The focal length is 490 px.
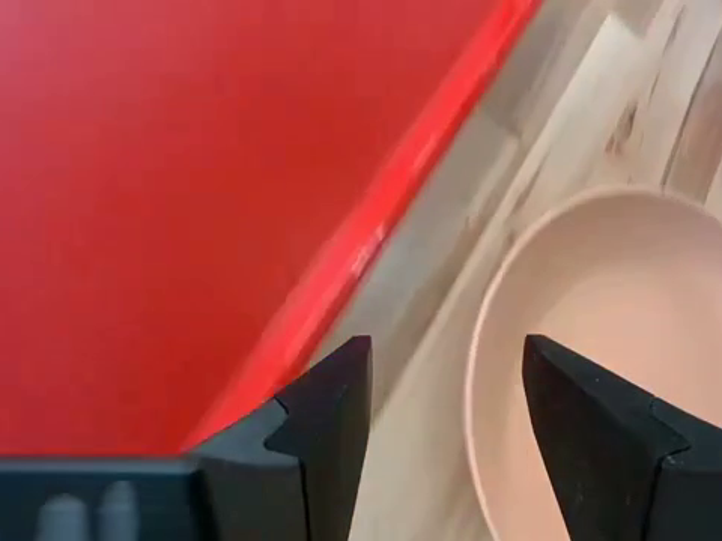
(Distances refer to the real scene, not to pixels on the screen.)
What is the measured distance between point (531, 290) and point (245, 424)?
0.772ft

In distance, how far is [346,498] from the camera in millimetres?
82

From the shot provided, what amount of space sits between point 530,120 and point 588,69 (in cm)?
7.0

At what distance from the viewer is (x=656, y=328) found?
29.7cm

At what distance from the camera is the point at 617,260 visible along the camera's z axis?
298mm

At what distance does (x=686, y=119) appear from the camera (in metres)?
0.34

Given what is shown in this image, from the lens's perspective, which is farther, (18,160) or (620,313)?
(620,313)

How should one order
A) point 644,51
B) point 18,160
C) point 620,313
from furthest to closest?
1. point 644,51
2. point 620,313
3. point 18,160

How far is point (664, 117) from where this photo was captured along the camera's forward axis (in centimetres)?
33.5

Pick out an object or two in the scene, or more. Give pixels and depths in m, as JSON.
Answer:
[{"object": "tray", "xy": [151, 196], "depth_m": 0.239}]

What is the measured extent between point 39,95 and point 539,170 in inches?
10.45

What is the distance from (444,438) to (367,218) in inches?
4.76

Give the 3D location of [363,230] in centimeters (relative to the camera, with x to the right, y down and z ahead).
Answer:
(0.2, -2.0, 24.9)

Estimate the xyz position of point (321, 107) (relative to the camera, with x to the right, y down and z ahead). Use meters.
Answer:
(-0.021, -0.089, 0.268)

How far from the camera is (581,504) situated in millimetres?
76

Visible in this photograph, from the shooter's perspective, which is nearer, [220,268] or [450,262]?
[220,268]

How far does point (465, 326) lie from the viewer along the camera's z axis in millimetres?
265

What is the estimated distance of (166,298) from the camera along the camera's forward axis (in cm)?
23.0
